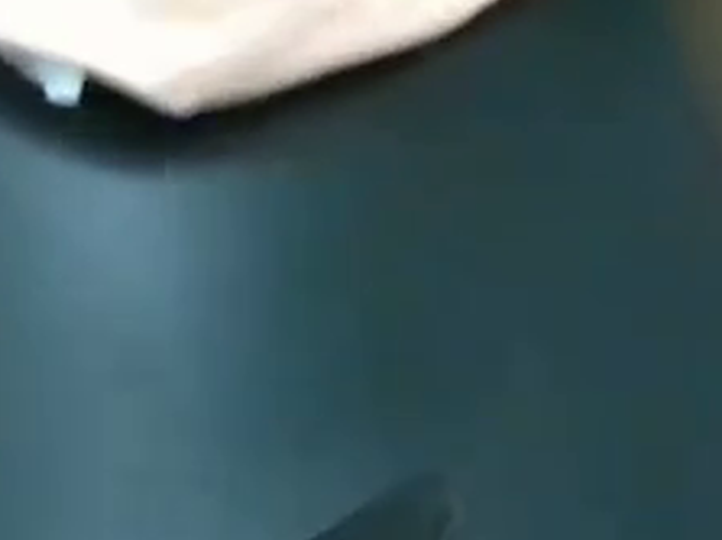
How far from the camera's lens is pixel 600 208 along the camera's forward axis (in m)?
0.359

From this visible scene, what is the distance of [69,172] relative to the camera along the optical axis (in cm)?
36.4

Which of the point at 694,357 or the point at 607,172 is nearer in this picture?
the point at 694,357

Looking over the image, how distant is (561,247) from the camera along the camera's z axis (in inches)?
13.87

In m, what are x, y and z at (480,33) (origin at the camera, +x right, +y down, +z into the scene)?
(0.045, -0.086, 0.392)

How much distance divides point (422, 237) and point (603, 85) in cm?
9.4

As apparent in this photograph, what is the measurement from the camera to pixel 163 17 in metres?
0.355

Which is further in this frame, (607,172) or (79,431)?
(607,172)

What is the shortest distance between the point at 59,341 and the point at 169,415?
0.040 meters

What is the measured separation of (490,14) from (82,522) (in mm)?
222

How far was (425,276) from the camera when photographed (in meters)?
0.347

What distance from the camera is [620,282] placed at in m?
0.346

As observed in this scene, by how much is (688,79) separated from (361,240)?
0.140 metres

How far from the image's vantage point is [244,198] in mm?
360

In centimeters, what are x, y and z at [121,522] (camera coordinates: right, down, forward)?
(-6.4, 7.1, 31.3)

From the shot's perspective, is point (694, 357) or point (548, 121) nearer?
point (694, 357)

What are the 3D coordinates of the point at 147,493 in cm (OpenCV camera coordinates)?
(-5.8, 6.4, 31.7)

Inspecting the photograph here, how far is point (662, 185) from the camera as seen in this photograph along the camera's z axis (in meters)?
0.363

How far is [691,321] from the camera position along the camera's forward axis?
0.339 m

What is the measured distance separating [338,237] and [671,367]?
0.381 ft

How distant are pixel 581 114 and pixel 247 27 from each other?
0.116 m
